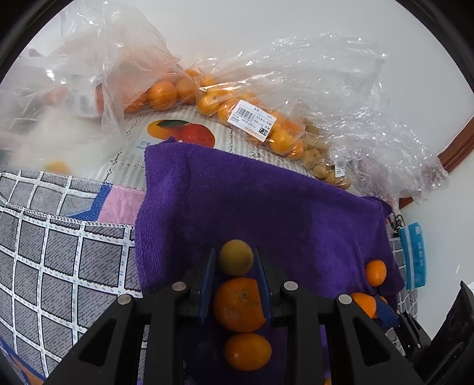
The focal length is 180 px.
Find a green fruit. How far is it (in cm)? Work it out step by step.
Pixel: (236, 256)
Edge pixels: (236, 239), (236, 276)
Size in pixels = 276 - 239 = 37 px
Actual size ≈ 2.7 cm
Distance = focal length · actual size / size in pixels = 180 · 2.7 / 37 = 13.1 cm
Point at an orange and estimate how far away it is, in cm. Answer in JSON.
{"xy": [247, 352], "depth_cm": 9.1}
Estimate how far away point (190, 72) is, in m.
0.21
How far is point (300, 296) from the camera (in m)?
0.07
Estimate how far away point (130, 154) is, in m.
0.16
